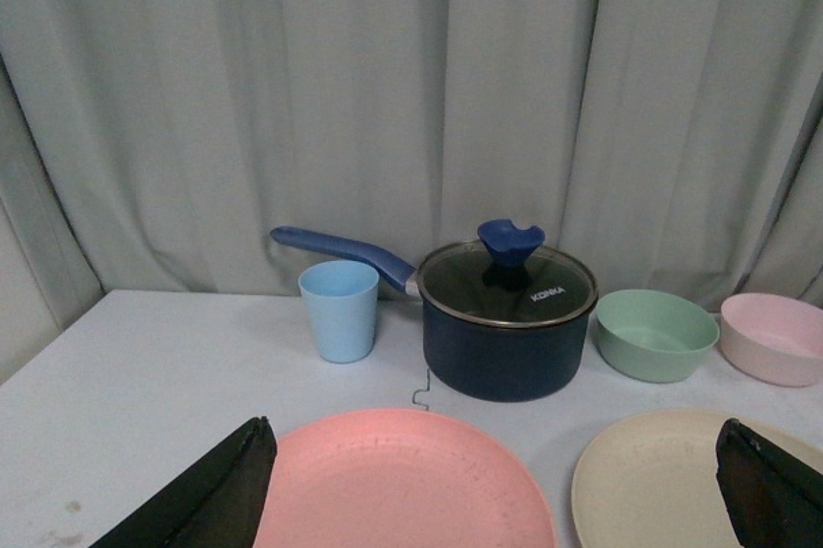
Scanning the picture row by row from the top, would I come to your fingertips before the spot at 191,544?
Yes.
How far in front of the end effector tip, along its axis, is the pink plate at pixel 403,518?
183 millimetres.
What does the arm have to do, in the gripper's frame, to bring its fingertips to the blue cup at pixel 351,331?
Left by 89 millimetres / down by 212 millimetres / forward by 368 millimetres.
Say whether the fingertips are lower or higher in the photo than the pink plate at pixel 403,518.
Higher.
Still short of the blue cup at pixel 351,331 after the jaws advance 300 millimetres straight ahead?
Yes.
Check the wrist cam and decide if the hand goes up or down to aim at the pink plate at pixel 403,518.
Down.
